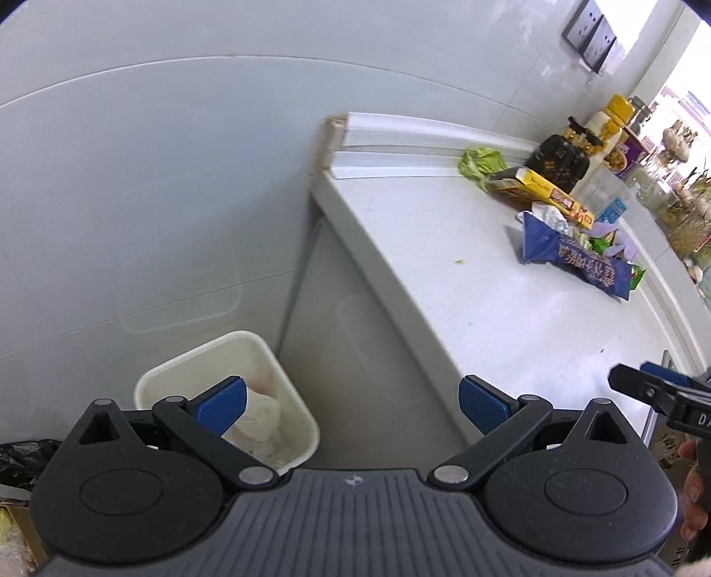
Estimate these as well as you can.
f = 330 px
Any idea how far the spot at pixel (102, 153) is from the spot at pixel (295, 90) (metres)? 0.160 meters
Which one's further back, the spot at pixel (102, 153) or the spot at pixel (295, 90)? the spot at pixel (295, 90)
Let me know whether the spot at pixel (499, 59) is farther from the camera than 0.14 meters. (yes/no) yes
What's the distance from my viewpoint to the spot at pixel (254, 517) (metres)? 0.047 meters
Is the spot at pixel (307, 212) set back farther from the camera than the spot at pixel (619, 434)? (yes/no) yes
